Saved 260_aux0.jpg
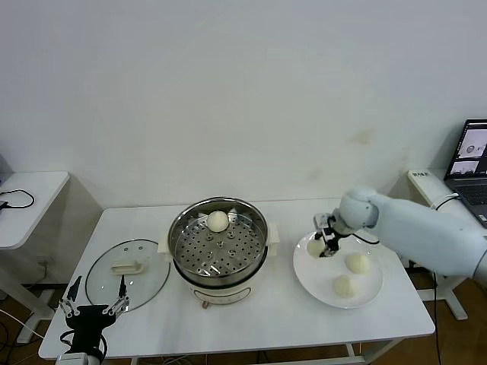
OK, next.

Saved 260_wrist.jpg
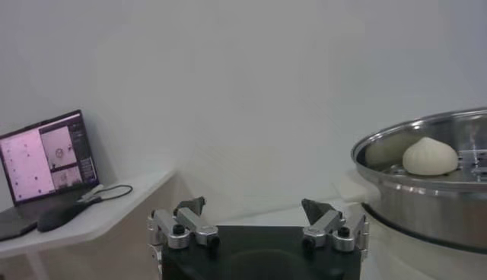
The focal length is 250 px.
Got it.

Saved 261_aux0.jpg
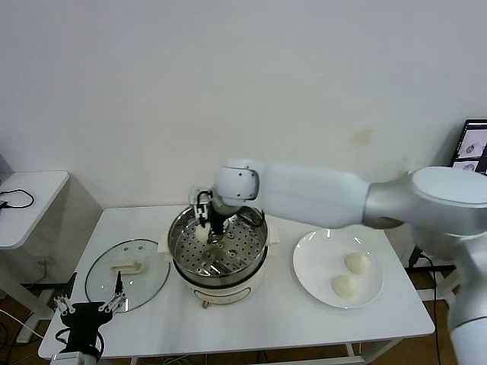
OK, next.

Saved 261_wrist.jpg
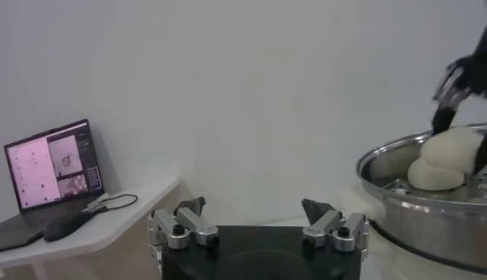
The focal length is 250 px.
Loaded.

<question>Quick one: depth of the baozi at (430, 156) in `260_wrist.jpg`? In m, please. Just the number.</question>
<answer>0.388</answer>
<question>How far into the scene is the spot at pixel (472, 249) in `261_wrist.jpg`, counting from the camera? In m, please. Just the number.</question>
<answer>0.233</answer>
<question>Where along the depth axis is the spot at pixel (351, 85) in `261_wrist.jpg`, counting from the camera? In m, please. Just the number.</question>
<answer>0.649</answer>
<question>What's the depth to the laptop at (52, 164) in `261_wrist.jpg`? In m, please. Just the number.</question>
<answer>0.806</answer>
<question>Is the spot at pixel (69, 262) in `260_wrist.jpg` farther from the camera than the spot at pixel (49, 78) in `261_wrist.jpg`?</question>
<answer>yes</answer>
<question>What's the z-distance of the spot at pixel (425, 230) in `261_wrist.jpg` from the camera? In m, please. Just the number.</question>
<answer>0.260</answer>
